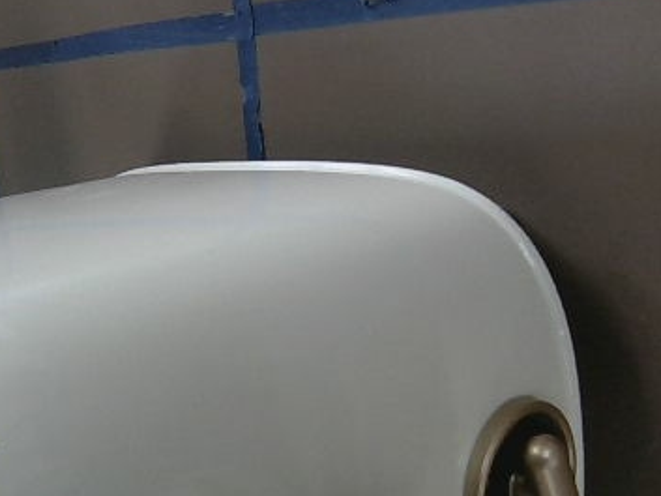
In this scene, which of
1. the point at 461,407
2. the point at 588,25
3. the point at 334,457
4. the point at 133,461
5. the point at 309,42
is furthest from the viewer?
the point at 309,42

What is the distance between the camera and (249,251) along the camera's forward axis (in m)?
0.177

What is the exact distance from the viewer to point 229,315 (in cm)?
16.0

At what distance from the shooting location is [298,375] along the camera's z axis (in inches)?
6.36

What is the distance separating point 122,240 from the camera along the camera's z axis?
0.183 metres

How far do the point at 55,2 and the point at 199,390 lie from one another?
0.293m

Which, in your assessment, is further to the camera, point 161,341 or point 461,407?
point 461,407

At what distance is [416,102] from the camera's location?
249mm

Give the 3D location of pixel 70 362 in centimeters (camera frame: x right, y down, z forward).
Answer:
(-4.3, 1.9, 14.2)

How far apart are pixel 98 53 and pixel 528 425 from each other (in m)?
0.260

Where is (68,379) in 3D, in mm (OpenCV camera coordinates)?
(-43, 22, 141)

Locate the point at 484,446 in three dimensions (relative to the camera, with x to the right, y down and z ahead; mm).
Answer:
(33, 43, 184)

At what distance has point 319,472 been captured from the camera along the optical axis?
15.9 cm

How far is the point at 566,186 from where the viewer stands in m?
0.219

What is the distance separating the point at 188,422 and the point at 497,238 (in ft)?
0.313

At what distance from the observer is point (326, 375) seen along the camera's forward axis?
0.165 meters

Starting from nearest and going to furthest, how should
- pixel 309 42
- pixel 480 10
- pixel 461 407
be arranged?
pixel 461 407 → pixel 480 10 → pixel 309 42

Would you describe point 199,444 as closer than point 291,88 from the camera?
Yes

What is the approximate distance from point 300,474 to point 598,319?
0.327 ft

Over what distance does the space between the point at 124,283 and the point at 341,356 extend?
0.044 metres

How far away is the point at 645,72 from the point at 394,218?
65 millimetres

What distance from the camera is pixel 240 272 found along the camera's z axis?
0.170 meters

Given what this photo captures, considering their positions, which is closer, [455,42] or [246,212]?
[246,212]
